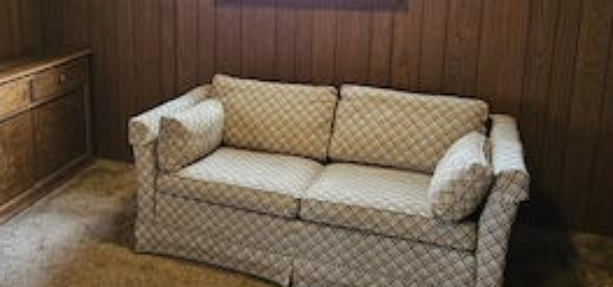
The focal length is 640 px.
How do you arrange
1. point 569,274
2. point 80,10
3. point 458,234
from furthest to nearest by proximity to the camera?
1. point 80,10
2. point 569,274
3. point 458,234

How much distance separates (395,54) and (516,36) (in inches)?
20.9

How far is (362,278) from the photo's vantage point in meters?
2.63

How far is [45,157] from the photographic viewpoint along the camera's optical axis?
3.36m

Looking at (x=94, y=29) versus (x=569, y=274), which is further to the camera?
(x=94, y=29)

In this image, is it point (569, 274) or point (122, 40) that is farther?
point (122, 40)

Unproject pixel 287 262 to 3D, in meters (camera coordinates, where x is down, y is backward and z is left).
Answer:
(0.47, -2.69, 0.10)

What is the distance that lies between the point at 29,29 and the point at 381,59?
2.03 meters

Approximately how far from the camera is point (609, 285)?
9.78 feet

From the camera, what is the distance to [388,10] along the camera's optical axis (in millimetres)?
3261

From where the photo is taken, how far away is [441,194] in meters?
2.45

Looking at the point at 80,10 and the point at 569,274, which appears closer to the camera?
the point at 569,274

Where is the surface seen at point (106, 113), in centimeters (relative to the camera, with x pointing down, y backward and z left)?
(-18, -379, 123)

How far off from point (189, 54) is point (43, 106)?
0.87m

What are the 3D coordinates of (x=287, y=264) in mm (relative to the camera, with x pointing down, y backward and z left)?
(477, -2690, 97)

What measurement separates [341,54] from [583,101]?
1078 millimetres

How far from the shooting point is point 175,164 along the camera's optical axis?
2.77m

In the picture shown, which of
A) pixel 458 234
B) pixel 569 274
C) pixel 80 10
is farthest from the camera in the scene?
pixel 80 10

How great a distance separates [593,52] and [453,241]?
123 centimetres

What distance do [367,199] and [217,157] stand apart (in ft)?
2.36

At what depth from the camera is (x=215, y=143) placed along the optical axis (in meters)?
3.03

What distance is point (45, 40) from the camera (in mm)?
3700

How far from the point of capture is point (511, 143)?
2.76m
